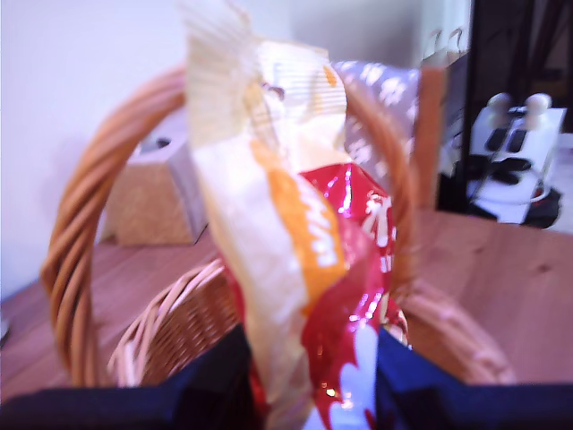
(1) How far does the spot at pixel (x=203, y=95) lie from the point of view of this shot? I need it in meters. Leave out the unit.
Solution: 0.074
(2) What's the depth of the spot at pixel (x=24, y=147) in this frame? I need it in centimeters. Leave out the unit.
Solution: 46.4
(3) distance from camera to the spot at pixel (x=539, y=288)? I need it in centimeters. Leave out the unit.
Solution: 37.8
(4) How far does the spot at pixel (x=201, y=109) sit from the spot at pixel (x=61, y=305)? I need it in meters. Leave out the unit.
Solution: 0.101
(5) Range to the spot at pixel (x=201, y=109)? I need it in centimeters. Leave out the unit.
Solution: 7.3
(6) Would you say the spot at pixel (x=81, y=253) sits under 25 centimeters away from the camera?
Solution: Yes.
